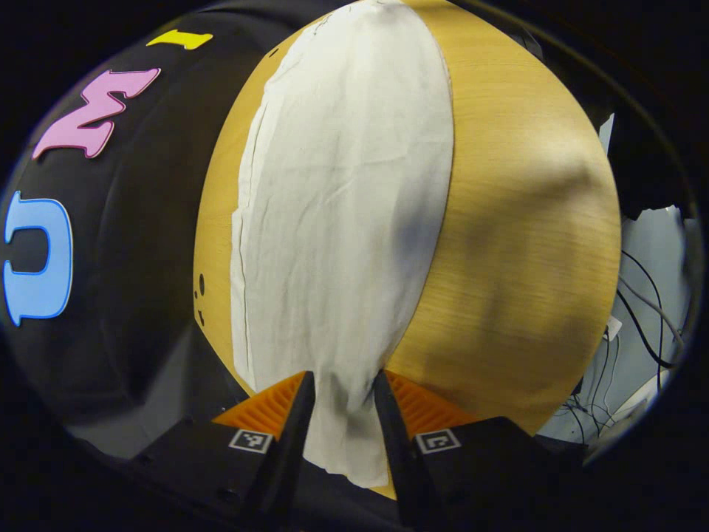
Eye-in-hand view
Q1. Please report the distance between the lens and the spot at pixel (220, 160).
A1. 18.1 in

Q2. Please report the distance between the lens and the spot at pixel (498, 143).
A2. 3.7 in

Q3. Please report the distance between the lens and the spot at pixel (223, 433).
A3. 2.3 in

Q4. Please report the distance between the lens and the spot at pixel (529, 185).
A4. 3.4 in

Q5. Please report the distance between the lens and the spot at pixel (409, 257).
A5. 5.2 in

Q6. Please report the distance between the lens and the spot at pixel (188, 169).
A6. 19.8 in

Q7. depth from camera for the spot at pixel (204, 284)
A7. 18.5 in

